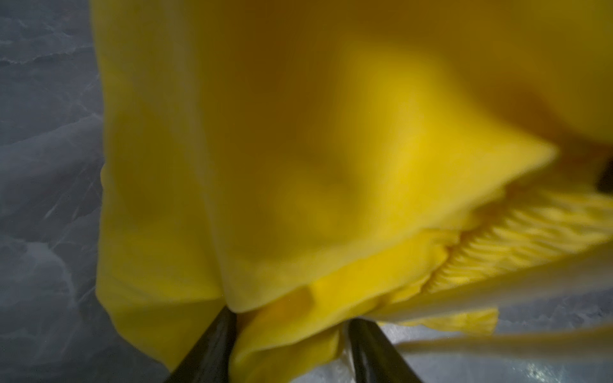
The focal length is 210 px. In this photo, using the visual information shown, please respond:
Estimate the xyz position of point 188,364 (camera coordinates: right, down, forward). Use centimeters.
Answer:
(-3.1, 4.7, 6.3)

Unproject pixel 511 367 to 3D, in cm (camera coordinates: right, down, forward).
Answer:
(17.6, 13.1, 17.2)

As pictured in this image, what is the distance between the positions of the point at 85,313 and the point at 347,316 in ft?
0.55

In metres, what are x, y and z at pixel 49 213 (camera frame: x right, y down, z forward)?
(-0.174, 0.013, 0.152)

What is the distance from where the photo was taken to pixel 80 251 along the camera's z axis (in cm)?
14.7

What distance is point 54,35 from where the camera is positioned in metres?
0.21

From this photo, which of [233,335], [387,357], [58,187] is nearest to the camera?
[387,357]

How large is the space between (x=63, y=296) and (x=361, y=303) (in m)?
0.18

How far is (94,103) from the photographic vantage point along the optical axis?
188mm

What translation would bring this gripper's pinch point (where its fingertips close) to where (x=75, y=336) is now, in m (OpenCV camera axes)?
(-0.133, 0.031, 0.036)

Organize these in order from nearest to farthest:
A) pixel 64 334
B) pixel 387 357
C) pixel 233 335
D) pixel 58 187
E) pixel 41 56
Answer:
pixel 387 357 → pixel 233 335 → pixel 64 334 → pixel 58 187 → pixel 41 56

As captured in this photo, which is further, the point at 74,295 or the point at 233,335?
the point at 74,295

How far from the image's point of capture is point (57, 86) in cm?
18.8

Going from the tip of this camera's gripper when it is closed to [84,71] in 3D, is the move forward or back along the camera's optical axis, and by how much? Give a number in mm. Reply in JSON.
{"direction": "forward", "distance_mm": 103}

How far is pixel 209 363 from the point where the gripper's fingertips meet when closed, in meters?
0.04

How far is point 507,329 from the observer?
18.4cm

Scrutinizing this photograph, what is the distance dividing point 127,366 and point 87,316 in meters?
0.04

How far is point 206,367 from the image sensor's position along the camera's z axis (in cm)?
6.4

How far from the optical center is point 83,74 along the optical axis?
19.7 centimetres

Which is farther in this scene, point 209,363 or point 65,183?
point 65,183

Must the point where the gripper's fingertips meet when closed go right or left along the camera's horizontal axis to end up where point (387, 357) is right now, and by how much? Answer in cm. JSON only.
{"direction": "right", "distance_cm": 2.9}

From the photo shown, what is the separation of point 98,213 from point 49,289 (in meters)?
0.05

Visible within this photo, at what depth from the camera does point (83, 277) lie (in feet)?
0.47

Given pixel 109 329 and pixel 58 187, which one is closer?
pixel 109 329

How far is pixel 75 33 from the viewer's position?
21.2 centimetres

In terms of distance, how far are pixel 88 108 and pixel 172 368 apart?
0.21 m
